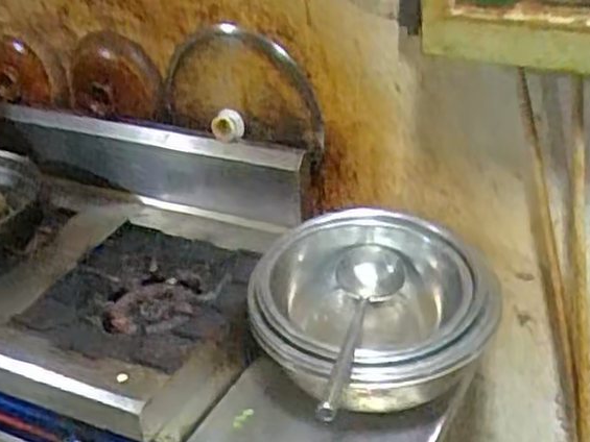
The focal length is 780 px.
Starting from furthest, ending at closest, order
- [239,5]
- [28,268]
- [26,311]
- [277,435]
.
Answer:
[239,5] → [28,268] → [26,311] → [277,435]

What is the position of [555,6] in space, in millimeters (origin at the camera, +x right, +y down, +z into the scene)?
(338, -279, 1005)

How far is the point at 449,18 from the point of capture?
1.07 m

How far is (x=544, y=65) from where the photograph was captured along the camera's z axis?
1.03 metres

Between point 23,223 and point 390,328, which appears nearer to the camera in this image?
point 390,328

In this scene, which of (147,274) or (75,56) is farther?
(75,56)

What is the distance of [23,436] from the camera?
1182 mm

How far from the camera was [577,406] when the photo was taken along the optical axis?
1299 mm

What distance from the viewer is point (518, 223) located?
1.23 meters

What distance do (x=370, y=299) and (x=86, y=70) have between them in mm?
773

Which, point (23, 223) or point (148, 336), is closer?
point (148, 336)

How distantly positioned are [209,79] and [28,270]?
0.46m

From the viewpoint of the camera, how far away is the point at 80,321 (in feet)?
3.93

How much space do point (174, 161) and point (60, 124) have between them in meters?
0.25

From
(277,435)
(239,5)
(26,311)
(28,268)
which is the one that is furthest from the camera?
(239,5)

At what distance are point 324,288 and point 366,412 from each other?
24.6cm

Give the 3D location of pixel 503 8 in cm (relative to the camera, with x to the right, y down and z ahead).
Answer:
(27.6, -28.1, 102.3)

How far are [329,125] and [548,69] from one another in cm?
40.9

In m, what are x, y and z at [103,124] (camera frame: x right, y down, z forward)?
(-0.360, -0.182, 1.467)

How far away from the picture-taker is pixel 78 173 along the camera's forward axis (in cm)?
155.5

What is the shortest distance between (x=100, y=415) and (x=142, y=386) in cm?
7.5

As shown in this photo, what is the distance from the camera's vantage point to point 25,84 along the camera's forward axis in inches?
65.14

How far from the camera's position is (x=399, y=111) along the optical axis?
50.53 inches
